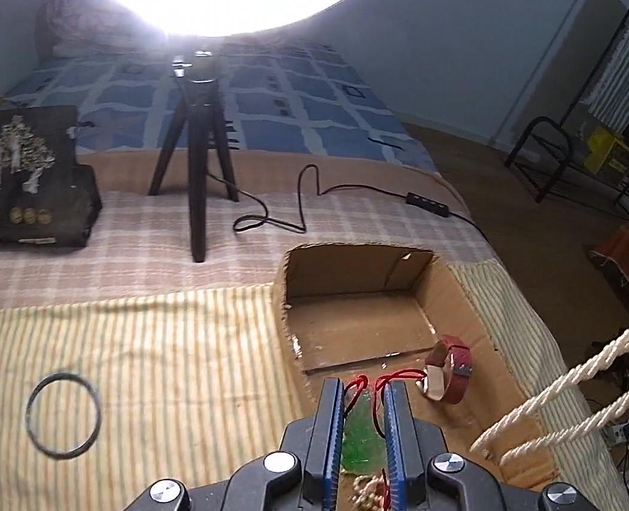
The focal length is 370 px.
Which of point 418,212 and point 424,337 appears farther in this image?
point 418,212

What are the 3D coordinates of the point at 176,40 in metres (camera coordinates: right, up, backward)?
(-0.126, 0.190, -0.271)

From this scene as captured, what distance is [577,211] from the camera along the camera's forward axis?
1752mm

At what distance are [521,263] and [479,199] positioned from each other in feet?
1.18

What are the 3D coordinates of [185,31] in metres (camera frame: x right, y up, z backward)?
(-0.113, 0.190, -0.260)

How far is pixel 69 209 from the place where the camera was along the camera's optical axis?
0.30 metres

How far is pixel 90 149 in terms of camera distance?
0.47 metres

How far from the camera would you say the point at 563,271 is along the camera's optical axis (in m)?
1.24

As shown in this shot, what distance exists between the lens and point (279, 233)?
1.399ft

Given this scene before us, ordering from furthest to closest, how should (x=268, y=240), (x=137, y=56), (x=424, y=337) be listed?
(x=137, y=56) → (x=268, y=240) → (x=424, y=337)

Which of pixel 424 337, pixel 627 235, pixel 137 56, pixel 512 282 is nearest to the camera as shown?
pixel 424 337

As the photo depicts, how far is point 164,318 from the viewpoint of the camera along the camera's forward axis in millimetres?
303

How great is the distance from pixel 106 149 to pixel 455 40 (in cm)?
166.1

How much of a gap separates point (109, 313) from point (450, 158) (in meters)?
1.66

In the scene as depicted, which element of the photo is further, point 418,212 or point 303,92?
point 303,92

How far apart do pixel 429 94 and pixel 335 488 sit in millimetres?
1953

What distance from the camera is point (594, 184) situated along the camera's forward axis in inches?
82.45

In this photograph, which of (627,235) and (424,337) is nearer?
(424,337)

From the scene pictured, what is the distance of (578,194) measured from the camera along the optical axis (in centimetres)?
194.8

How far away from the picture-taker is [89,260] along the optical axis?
332 mm

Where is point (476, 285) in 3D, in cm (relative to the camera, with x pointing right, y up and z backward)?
(20.3, -3.5, -43.7)

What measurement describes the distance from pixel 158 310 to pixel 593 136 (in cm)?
225.7

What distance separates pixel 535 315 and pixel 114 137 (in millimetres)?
671
